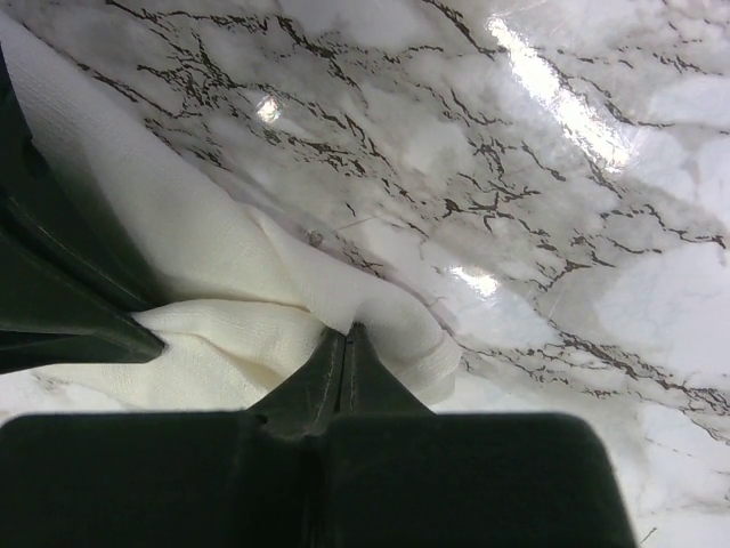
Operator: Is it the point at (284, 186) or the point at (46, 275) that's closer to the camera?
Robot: Should be the point at (46, 275).
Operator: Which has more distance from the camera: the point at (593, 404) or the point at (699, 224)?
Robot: The point at (593, 404) is the farther one.
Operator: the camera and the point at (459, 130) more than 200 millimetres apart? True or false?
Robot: false
